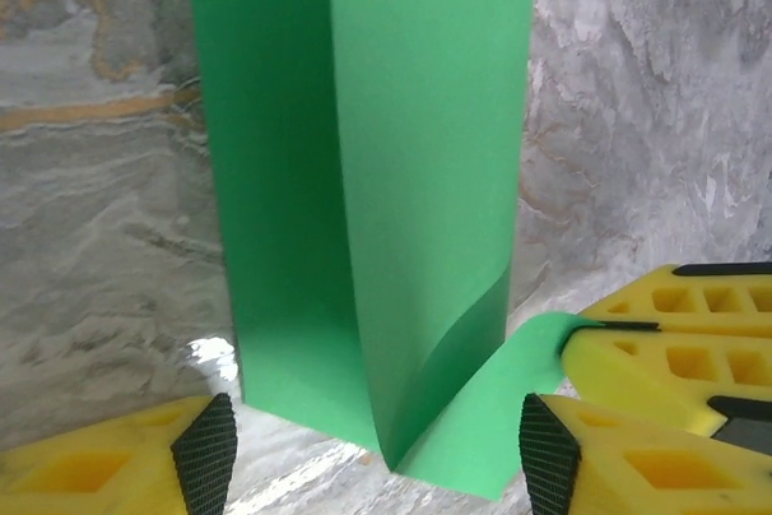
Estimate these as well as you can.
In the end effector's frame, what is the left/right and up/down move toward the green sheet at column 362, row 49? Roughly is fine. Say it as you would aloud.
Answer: Zero centimetres to the left / six centimetres up.
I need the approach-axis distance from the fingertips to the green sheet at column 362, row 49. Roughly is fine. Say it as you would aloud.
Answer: Three centimetres.
